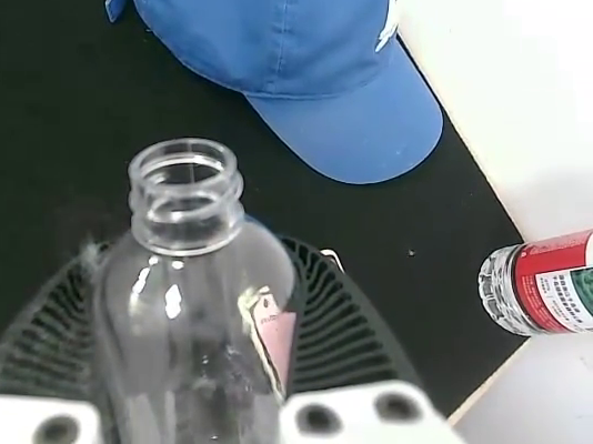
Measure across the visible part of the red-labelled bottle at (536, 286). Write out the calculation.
Actual span ≈ 5.7 cm
Opposite edges: (533, 242), (541, 334)
Span in the image = √((541 − 533)² + (334 − 242)²) = 92 px
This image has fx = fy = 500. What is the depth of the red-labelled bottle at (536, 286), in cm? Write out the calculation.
Depth = focal length × actual span / span in the image = 500 × 5.7 / 92 = 31.0 cm
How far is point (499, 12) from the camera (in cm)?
35.5
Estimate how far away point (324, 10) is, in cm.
27.4
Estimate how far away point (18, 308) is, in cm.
25.3
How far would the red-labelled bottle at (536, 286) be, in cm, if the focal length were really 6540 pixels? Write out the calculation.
Depth = focal length × actual span / span in the image = 6540 × 5.7 / 92 = 405.2 cm
